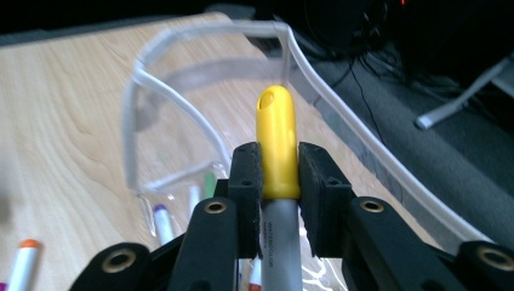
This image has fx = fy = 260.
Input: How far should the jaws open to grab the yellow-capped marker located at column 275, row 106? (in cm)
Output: I'd estimate 1.6 cm.
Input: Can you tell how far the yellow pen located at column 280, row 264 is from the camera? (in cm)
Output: It's roughly 8.7 cm from the lens.
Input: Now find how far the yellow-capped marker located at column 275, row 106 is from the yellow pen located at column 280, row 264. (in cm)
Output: About 6.8 cm.
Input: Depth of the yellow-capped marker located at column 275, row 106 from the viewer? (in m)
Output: Roughly 0.122 m from the viewpoint.
